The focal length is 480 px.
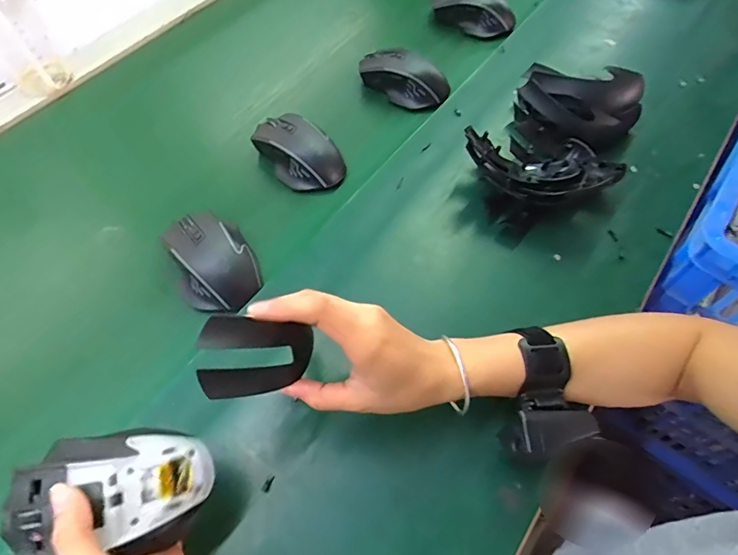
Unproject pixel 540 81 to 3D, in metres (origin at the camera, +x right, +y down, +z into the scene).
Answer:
(0.187, -0.215, 0.517)

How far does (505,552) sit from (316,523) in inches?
5.53

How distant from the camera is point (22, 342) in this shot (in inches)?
30.99

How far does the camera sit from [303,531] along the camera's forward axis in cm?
35.6

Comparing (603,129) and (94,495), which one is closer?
(94,495)

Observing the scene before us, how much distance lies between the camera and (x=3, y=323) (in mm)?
766

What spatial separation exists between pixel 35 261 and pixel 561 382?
82.1 centimetres

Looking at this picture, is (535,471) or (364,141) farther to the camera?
(364,141)

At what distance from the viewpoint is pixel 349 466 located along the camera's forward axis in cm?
38.3

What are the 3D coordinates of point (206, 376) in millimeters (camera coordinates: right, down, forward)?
(-98, 60, 290)

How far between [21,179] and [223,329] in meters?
0.64

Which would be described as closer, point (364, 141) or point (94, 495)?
point (94, 495)

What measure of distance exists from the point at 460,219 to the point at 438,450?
0.25 m

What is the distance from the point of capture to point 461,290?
1.575 ft

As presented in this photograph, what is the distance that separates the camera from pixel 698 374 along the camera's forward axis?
351mm

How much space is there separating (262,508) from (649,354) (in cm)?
31.6

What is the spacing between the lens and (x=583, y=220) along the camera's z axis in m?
0.49

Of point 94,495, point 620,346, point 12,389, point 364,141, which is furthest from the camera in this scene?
point 12,389

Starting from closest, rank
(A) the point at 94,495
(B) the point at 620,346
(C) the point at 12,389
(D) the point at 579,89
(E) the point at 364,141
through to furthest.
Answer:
(A) the point at 94,495, (B) the point at 620,346, (D) the point at 579,89, (E) the point at 364,141, (C) the point at 12,389

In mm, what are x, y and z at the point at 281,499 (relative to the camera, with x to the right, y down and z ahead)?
(-66, 168, 362)

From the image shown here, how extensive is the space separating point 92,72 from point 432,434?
624 millimetres

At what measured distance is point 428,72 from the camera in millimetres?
575

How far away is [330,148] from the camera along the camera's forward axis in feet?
1.72
